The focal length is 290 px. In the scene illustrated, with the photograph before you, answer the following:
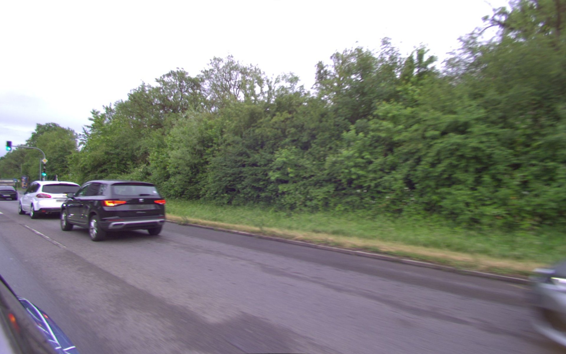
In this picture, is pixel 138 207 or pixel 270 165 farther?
pixel 270 165

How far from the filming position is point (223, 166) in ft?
53.8

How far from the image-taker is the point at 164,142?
23.5 metres

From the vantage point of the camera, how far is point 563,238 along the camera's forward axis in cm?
685

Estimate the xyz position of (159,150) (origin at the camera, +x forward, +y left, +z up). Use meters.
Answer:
(23.62, 9.62, 1.98)

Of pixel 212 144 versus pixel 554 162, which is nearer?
pixel 554 162

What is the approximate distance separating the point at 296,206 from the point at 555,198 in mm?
8310

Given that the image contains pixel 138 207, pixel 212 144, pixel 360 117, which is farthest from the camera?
pixel 212 144

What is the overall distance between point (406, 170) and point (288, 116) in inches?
234

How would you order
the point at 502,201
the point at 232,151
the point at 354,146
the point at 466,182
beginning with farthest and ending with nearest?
the point at 232,151, the point at 354,146, the point at 466,182, the point at 502,201

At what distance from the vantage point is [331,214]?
11.4 m

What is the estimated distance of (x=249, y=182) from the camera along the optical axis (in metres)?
13.9

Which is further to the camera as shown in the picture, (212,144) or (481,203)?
(212,144)

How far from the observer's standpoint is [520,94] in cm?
1006

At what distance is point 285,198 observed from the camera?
13.1 m

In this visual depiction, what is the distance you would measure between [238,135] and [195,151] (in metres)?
3.86

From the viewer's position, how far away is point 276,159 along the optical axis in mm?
13909

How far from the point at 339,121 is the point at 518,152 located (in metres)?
6.36

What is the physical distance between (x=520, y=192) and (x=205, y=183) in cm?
1410

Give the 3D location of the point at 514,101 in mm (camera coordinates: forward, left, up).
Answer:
(8834, -7076, 2190)

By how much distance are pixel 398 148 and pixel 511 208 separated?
381cm

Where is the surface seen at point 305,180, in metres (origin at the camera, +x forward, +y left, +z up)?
(12.39, -1.15, -0.16)

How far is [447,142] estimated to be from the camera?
8.73 metres
